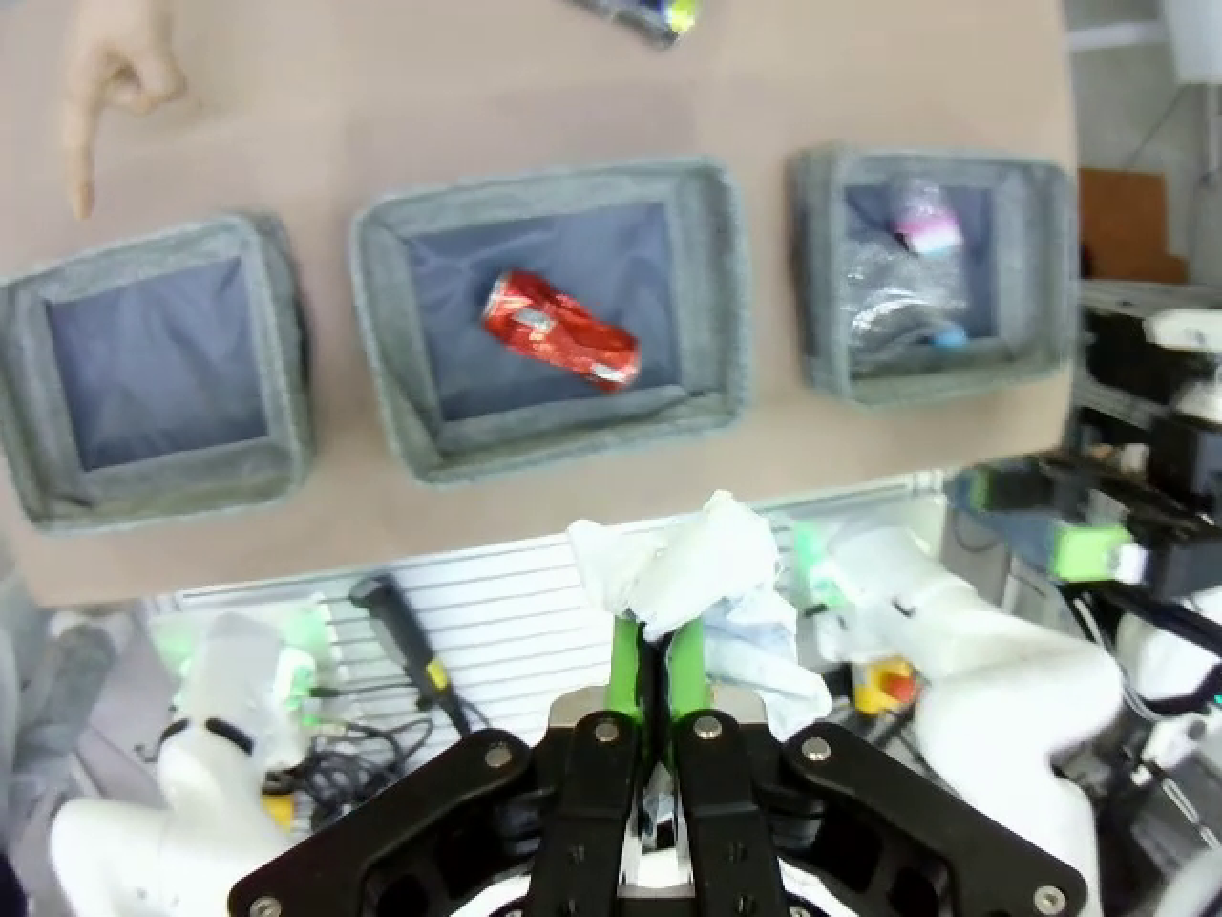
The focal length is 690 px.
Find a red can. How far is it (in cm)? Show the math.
Position in the image: (541, 323)
Edges: (492, 292), (633, 381)
Span in pixels = √((633 - 492)² + (381 - 292)²) = 167 px
Physical span ≈ 12.9 cm
Distance from the camera = focal length · physical span / span in pixels = 690 · 12.9 / 167 = 53.3 cm
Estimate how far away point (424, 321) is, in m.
0.538
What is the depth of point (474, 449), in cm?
57.5
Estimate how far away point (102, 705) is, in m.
1.531
